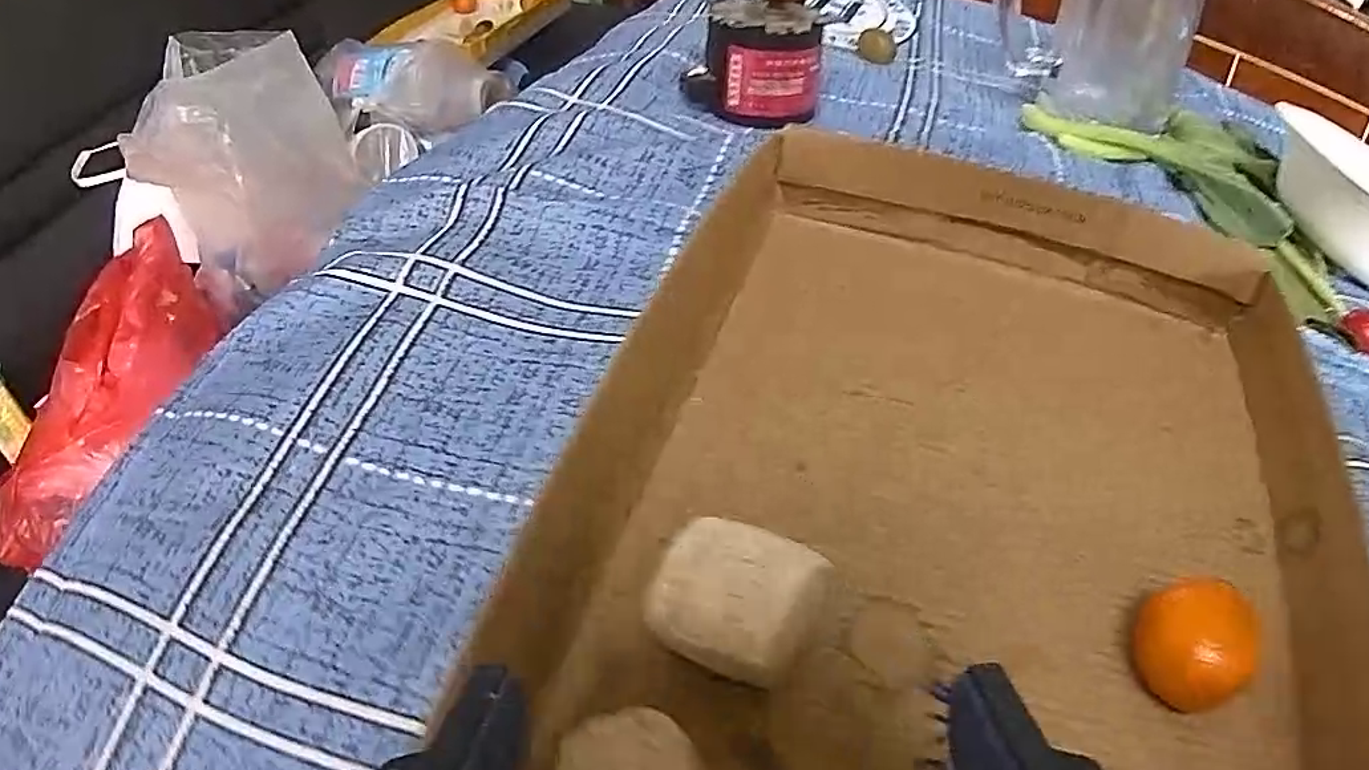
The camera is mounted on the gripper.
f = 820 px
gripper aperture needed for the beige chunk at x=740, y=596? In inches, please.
1.4 inches
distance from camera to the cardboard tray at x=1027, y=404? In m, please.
0.250 meters
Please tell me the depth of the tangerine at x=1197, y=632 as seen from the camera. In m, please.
0.167 meters
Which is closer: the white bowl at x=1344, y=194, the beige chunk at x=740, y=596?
The beige chunk
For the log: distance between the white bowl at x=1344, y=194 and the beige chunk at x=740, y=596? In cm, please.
37.0 centimeters
